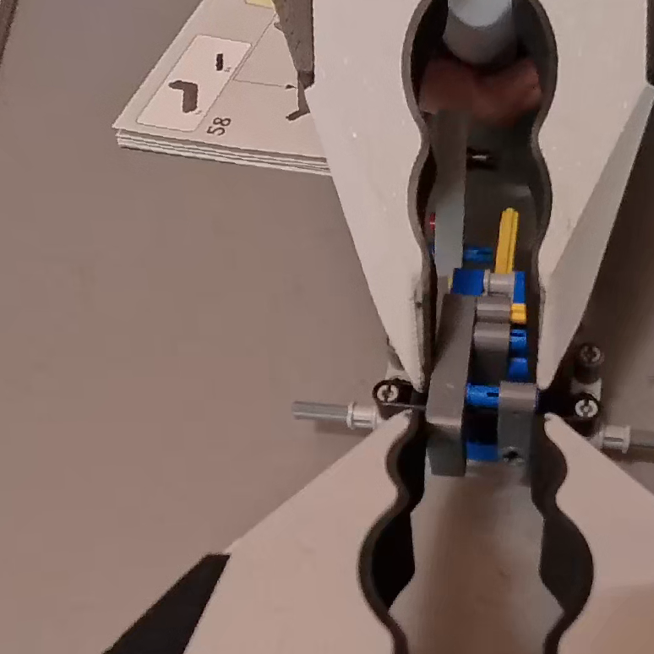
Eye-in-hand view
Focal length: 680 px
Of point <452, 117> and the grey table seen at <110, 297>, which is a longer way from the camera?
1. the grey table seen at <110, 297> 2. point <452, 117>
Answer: 1
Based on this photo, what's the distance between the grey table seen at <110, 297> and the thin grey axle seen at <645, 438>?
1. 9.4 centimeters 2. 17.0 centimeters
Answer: 2
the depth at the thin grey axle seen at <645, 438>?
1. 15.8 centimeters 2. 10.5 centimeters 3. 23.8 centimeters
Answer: 1
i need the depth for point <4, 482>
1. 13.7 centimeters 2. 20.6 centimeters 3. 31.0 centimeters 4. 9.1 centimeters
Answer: 2
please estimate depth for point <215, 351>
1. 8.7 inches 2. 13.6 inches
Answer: 1
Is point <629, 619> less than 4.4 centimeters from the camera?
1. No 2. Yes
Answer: 1
